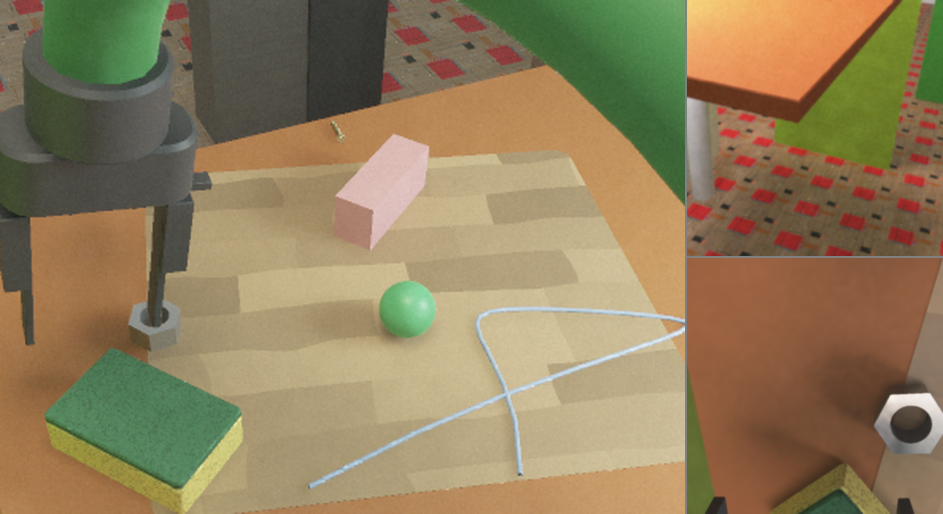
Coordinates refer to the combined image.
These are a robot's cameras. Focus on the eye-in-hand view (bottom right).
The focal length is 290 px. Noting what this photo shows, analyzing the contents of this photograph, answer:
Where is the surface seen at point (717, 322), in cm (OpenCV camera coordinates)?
(-5.4, -3.5, 16.8)

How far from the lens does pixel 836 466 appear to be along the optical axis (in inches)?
7.01

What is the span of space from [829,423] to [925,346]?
6.8 centimetres

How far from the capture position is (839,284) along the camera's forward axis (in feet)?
0.489

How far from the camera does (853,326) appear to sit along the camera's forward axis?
0.503 feet

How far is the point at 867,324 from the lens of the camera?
0.151 m

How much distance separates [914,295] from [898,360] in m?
0.034

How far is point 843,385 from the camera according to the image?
0.163 meters

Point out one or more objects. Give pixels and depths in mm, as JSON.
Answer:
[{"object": "nut", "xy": [913, 436], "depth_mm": 152}]

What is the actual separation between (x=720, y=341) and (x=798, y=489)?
0.335 feet

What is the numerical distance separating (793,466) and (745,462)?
32 mm

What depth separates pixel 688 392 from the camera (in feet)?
1.752

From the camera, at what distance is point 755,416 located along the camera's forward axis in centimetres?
18.0

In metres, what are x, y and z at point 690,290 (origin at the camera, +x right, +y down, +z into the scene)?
(-0.068, -0.052, 0.166)

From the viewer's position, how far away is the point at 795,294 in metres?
0.155
